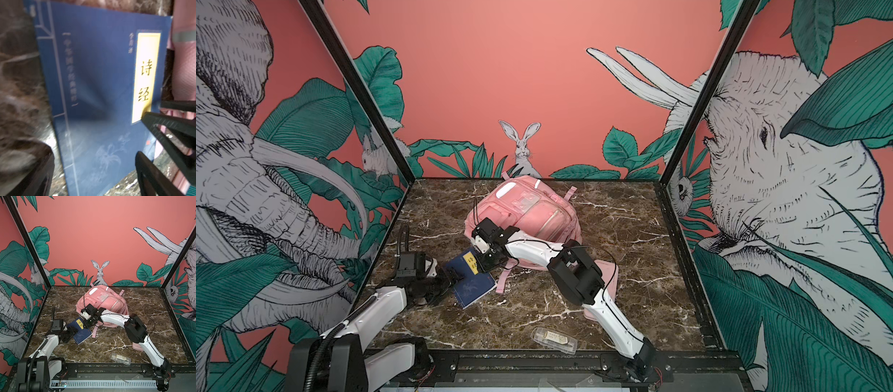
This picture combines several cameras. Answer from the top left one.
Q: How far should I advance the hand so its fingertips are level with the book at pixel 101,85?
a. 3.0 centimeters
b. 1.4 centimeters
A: a
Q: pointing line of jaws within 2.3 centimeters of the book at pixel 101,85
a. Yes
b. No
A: b
